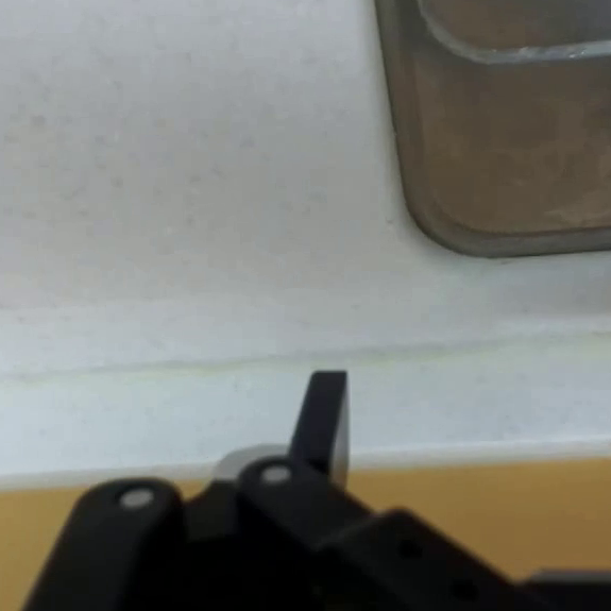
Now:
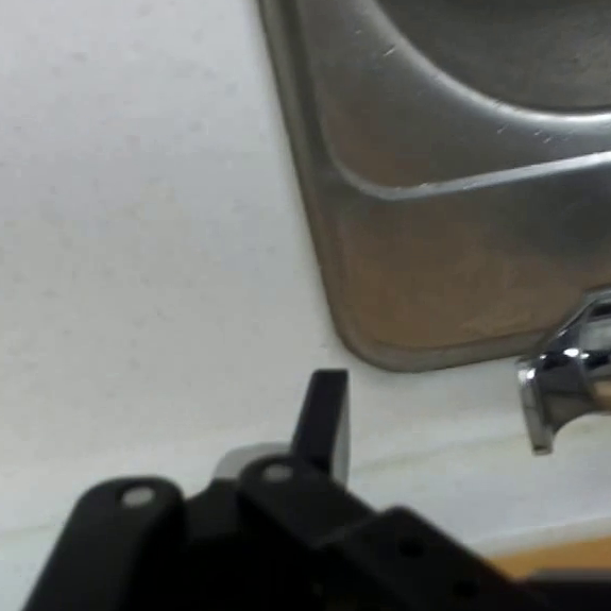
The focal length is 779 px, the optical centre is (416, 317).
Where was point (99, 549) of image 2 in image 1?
on the gripper
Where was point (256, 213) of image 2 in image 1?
[328, 67]
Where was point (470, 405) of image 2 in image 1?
[544, 298]
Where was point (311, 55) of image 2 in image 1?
out of view
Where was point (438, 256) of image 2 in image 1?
[530, 133]
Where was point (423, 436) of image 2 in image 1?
[490, 325]
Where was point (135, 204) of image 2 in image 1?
[194, 46]
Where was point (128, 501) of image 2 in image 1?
on the gripper
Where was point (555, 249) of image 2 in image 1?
out of view
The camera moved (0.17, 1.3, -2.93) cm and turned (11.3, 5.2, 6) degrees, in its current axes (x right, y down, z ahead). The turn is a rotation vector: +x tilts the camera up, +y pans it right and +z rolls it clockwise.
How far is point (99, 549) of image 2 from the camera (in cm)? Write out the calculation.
Match in image 1: it moves with the camera, so can't triangulate
Depth by eye ~ 9.5 cm
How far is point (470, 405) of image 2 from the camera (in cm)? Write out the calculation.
Match in image 1: (544, 298)
Lens distortion: small
Without the rotation = (544, 298) rotated by (-11.3, -5.2, -6) degrees = (479, 442)
Shift in y = 442 - 405 = 37 px
Pixels from centre = 442 - 317 = 125 px
Depth = (focal length * move down - pixels from centre * move ahead) / shift = (779 * 1.3 - 125 * (-2.93)) / 37 = (1012.7 - (-366.25)) / 37 = 1378.95 / 37 = 37.3 cm
